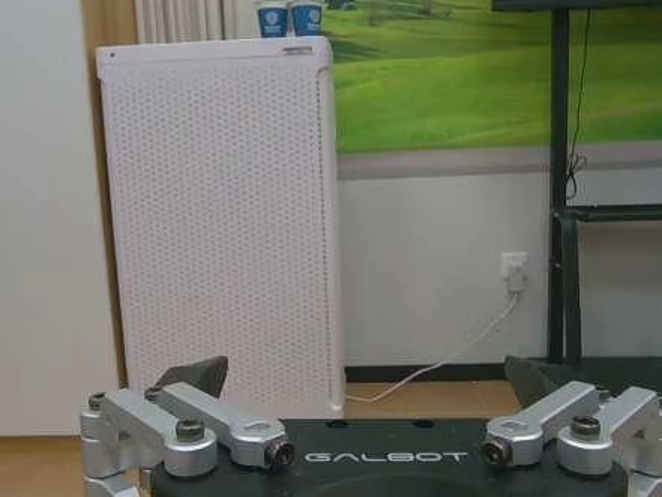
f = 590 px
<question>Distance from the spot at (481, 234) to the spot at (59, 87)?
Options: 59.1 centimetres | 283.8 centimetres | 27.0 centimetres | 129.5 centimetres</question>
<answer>129.5 centimetres</answer>
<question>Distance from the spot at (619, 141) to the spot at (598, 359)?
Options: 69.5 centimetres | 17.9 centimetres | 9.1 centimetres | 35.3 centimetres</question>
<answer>69.5 centimetres</answer>
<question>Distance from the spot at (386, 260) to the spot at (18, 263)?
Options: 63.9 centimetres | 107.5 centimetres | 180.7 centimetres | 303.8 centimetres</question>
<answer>107.5 centimetres</answer>
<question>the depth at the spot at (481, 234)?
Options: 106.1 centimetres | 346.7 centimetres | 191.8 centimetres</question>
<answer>191.8 centimetres</answer>
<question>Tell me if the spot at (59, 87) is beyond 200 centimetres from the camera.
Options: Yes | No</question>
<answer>No</answer>
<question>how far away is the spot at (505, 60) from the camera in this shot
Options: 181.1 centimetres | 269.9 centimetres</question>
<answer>181.1 centimetres</answer>
